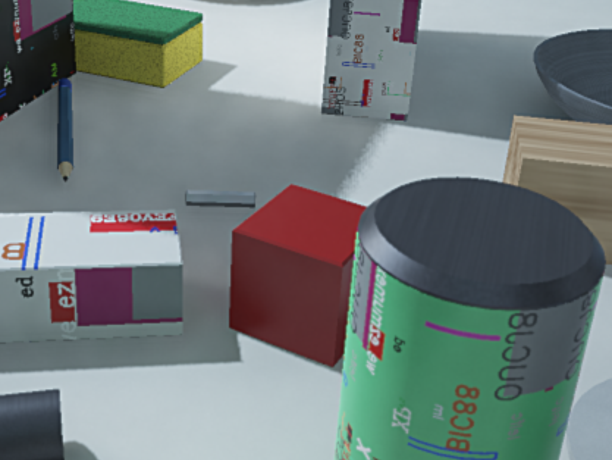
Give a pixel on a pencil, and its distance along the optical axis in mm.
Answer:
(65, 128), 570 mm

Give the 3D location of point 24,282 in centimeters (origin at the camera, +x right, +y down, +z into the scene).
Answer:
(-11.4, 2.1, 38.7)

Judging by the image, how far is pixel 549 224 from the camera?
26.5cm

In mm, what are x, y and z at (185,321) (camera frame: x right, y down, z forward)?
(-53, 40, 423)

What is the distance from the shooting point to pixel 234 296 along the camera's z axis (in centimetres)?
41.0

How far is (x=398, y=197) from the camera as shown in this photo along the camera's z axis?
27.3 centimetres

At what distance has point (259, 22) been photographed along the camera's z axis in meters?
0.798

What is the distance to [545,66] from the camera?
65.0cm

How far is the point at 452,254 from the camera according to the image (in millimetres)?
247

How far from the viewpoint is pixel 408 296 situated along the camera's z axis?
0.797ft

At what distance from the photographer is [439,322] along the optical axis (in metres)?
0.241

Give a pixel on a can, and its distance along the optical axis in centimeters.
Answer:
(458, 368), 24.5 centimeters
